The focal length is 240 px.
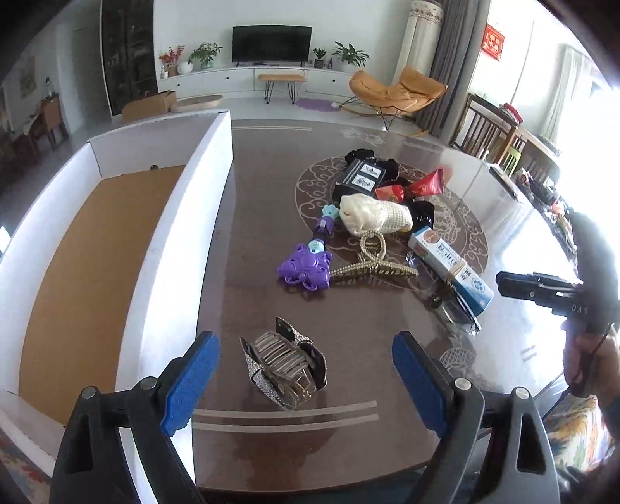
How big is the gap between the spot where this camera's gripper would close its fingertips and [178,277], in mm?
115

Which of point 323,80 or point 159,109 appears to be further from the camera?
point 323,80

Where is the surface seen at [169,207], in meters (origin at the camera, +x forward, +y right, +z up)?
(0.169, -0.110, 0.051)

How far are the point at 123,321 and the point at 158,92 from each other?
3132mm

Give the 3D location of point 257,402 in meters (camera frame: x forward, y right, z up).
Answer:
(0.187, -0.041, -0.118)

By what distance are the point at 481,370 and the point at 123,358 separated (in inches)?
13.74

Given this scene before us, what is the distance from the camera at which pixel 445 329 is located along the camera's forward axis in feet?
0.807

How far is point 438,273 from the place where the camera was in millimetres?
282

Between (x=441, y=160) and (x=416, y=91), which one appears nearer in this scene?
(x=441, y=160)

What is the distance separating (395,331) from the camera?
0.240 meters

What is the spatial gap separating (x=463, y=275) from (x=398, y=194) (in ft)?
0.490

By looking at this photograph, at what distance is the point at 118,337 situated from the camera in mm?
192

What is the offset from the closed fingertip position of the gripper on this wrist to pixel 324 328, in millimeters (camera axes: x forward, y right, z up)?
(105, 22, -25)

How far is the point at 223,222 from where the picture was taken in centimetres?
30.6

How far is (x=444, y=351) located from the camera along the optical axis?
0.229 metres

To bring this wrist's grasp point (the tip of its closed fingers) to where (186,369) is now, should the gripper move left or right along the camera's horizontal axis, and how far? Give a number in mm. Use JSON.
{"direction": "left", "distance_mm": 45}

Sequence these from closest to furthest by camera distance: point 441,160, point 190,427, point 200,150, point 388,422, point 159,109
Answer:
point 190,427 → point 388,422 → point 200,150 → point 441,160 → point 159,109

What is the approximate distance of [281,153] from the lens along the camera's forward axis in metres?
0.429

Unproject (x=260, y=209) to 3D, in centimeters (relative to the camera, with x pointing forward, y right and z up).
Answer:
(32.6, -6.1, 8.4)

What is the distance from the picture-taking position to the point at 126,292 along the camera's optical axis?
0.222 metres

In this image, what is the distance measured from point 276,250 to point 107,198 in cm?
34.0

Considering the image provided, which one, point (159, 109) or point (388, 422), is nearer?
point (388, 422)

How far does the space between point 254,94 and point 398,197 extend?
8.984 feet

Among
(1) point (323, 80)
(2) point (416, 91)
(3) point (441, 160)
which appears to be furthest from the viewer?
(1) point (323, 80)

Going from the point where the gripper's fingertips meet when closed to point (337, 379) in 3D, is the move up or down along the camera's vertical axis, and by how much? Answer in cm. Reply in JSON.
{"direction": "down", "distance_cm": 6.9}

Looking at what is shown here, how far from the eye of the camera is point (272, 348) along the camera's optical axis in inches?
6.93

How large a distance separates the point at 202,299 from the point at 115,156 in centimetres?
36.7
